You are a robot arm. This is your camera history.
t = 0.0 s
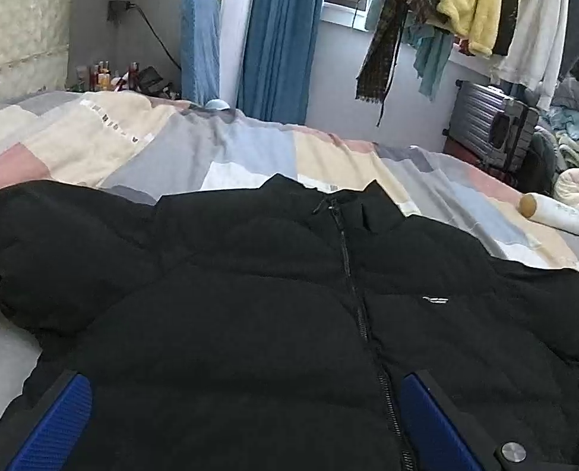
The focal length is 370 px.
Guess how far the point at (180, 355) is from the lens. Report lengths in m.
0.246 metres
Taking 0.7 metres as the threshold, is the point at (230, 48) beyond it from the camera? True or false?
true
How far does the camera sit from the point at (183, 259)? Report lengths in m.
0.358 metres
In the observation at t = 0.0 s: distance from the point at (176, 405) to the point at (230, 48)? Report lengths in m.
1.612 metres
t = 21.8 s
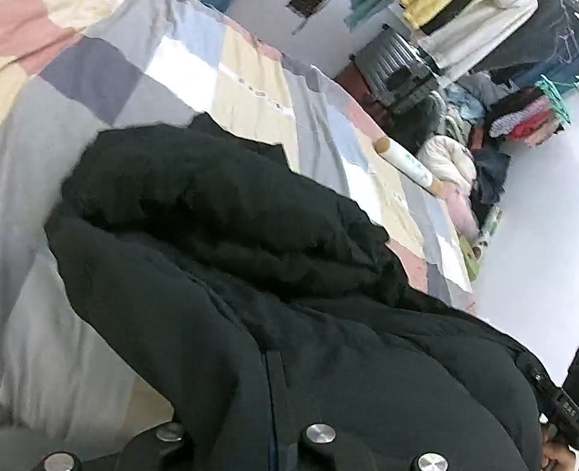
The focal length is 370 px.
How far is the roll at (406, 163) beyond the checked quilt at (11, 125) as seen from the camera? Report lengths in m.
0.886 metres
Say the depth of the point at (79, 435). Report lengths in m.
0.286 metres
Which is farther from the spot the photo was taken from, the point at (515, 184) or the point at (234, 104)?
the point at (515, 184)
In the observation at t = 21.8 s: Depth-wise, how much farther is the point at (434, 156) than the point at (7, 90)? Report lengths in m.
1.742 metres
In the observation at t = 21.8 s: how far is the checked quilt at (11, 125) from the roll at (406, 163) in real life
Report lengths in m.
1.185 metres
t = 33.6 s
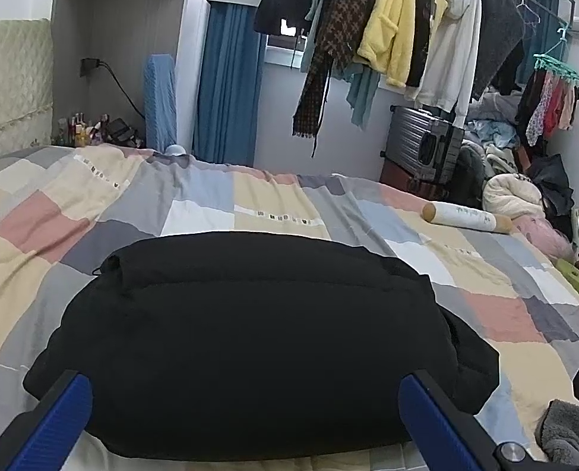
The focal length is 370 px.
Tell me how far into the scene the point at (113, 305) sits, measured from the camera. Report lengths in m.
0.337 metres
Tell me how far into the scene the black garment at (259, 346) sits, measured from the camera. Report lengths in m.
0.329 metres
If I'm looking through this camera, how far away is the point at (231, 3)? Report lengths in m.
1.922 metres
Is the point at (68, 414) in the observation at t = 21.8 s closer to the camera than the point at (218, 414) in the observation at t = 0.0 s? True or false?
false
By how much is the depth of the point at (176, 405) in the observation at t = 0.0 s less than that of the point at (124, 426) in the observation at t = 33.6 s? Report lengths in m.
0.063 metres
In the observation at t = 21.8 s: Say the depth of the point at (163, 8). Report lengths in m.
0.766 metres
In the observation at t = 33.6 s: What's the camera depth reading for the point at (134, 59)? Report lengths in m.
1.399 metres
